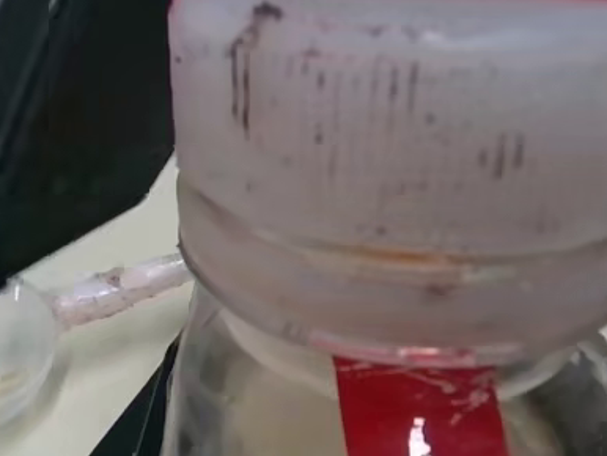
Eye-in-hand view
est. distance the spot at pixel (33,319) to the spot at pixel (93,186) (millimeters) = 167
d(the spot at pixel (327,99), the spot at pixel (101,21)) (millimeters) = 27
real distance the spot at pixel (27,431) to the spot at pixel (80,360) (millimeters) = 36
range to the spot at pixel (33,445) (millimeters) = 208
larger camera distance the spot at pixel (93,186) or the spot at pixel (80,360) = spot at pixel (80,360)
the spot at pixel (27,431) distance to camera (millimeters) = 214
